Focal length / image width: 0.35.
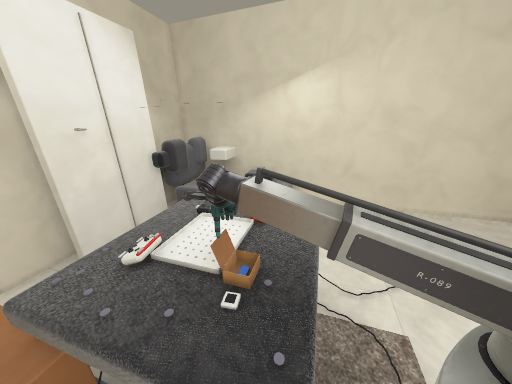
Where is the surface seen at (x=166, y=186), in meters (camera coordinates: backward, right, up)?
(-3.242, -1.493, 0.092)

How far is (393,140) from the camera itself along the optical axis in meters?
2.584

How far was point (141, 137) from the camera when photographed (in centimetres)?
243.9

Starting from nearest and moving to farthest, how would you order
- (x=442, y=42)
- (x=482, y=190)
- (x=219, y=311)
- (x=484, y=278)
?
(x=484, y=278), (x=219, y=311), (x=442, y=42), (x=482, y=190)

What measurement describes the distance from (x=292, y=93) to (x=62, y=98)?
251.7cm

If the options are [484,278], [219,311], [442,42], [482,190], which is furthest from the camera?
[482,190]

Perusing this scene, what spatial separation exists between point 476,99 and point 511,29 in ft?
2.108

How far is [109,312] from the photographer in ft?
2.076

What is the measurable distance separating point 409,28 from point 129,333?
11.396 feet

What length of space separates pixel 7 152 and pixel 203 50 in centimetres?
259.0

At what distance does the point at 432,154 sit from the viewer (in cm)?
250.4

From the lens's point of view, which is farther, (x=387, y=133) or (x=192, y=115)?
(x=192, y=115)

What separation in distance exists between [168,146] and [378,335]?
288.7 cm

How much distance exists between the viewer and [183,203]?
4.794ft

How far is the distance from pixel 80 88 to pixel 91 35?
0.529m

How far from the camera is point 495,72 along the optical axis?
82.41 inches

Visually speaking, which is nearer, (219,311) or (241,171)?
(219,311)

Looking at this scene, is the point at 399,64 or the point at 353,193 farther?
the point at 353,193

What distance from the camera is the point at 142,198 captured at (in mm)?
2533

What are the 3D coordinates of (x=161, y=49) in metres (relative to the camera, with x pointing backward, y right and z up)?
(-2.898, -1.409, 2.125)

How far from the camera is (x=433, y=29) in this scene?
2.129 metres

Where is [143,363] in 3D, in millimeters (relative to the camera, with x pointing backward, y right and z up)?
(-499, -289, -440)

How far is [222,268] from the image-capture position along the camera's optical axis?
2.377 ft
